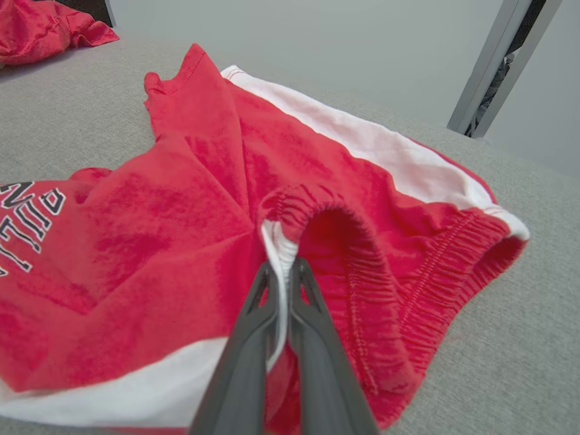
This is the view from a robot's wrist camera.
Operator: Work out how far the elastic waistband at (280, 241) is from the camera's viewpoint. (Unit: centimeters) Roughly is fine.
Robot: Depth: 9 centimeters.
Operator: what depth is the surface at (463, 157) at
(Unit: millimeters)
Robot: Roughly 261 millimeters.
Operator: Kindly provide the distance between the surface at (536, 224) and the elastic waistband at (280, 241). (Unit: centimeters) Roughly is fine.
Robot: I get 20 centimeters.
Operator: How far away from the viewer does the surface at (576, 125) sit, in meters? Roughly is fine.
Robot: The depth is 0.46 meters.
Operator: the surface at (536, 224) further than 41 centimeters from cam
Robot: no
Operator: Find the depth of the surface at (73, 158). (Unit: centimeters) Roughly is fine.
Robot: Somewhere near 20 centimeters.
